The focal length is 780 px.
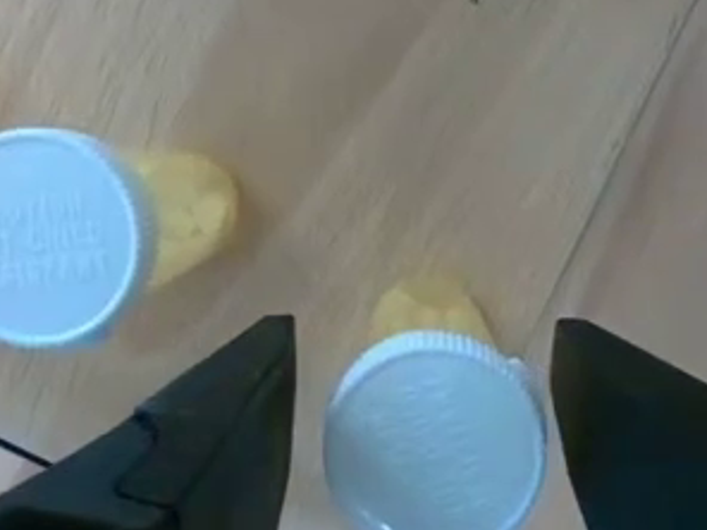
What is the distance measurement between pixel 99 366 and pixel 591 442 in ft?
0.34

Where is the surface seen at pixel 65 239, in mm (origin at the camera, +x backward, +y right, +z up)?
(-91, -34, 3)

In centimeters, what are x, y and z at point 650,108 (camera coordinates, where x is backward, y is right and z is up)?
(-28.2, 11.1, 5.8)

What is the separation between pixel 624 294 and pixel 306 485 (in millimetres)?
177

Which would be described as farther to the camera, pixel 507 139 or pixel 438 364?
pixel 507 139

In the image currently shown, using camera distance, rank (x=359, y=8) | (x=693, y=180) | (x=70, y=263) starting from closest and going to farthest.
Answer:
(x=70, y=263) → (x=359, y=8) → (x=693, y=180)

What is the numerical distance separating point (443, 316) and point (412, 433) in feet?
0.17

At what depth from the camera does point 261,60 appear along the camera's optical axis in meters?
0.15

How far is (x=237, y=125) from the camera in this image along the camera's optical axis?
0.15 metres

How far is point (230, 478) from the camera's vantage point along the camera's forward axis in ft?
0.24

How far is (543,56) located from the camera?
14.2cm

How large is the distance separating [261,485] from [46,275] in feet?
0.12

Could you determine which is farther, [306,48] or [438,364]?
[306,48]

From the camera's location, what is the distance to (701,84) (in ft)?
0.92

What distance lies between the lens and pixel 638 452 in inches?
3.18

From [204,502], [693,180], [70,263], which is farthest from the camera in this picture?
[693,180]

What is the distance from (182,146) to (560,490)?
223mm

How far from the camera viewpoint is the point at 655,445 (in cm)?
7.7

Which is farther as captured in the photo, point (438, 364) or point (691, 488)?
point (438, 364)

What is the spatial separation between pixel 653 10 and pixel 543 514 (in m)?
0.22

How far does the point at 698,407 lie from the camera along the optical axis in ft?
0.25

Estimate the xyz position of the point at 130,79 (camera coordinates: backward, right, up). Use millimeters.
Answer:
(-149, -43, 36)

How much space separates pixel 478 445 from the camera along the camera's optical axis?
93mm
